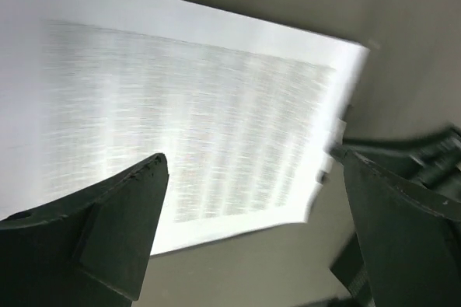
For the fingertips to be even with the paper @ column 118, row 74, the arm must advance 73 millimeters.
To bring the tool in line with the paper @ column 118, row 74, nudge it left.
